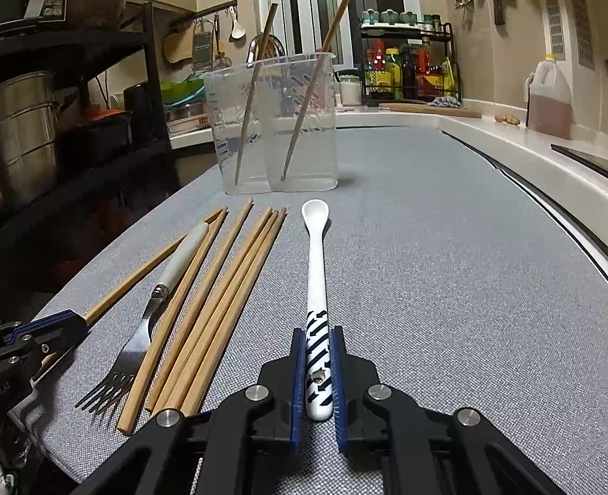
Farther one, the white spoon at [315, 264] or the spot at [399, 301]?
the white spoon at [315, 264]
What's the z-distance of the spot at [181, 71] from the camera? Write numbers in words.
forty-eight inches
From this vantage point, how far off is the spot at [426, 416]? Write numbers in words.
two inches
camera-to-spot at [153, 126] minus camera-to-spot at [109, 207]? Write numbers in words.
eight inches
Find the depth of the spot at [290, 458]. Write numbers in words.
three inches
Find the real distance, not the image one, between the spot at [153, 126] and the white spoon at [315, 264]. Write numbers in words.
forty inches
